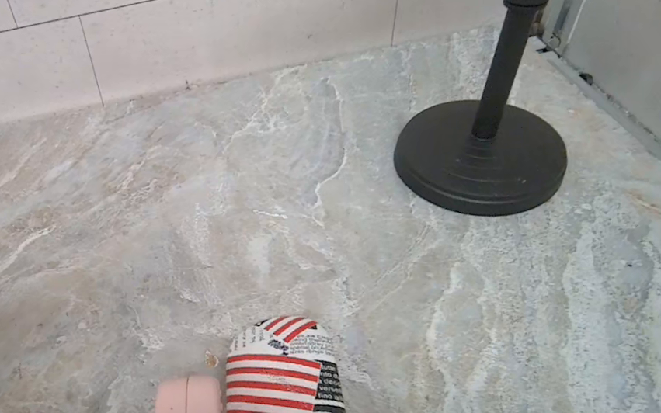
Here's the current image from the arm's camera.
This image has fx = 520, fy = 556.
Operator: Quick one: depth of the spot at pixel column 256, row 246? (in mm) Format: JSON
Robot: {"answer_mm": 377}
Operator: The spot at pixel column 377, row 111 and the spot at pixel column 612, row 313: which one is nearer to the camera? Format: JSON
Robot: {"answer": "spot at pixel column 612, row 313"}
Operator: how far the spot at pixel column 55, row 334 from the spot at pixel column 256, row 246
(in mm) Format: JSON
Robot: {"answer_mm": 152}
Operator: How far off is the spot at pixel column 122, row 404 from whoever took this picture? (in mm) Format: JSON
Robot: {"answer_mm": 283}
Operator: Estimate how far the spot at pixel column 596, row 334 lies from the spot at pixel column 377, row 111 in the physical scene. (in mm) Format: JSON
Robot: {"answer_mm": 238}
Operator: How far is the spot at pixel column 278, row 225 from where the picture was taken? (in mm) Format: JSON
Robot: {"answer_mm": 393}
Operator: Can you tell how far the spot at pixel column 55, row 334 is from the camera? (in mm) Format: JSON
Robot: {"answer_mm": 312}
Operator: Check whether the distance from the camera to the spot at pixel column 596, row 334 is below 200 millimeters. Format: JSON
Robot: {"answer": false}
